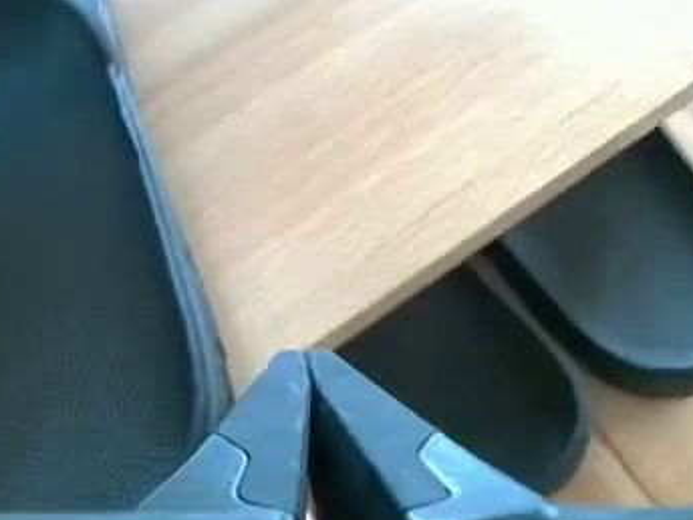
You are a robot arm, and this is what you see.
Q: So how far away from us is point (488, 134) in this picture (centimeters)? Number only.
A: 17.9
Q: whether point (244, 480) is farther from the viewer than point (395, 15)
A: no
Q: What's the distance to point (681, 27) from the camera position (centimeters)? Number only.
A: 18.6
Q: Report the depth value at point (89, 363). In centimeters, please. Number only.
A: 13.4
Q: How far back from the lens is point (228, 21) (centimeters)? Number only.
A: 21.1
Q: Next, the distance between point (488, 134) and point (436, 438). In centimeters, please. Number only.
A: 12.0
